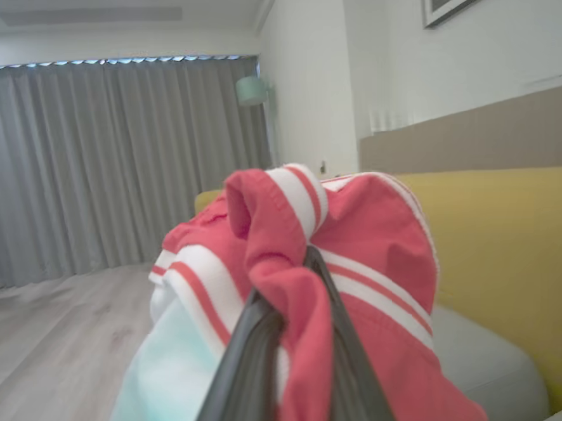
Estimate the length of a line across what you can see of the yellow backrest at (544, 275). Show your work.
True size ≈ 49.5 cm
Opposite edges: (540, 169), (550, 398)
Size in pixels = √((550 − 540)² + (398 − 169)²) = 229 px
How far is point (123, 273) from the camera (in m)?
2.908
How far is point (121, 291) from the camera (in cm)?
237.5
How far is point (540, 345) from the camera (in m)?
0.635
